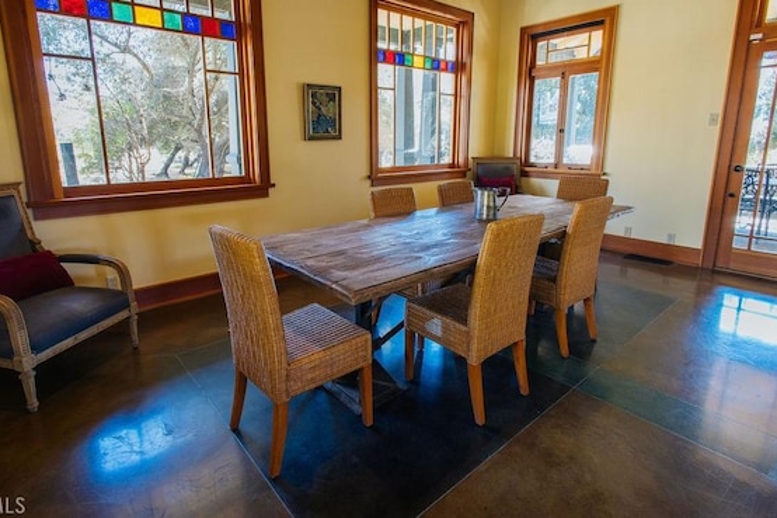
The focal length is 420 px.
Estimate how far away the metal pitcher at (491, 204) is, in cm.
279.7
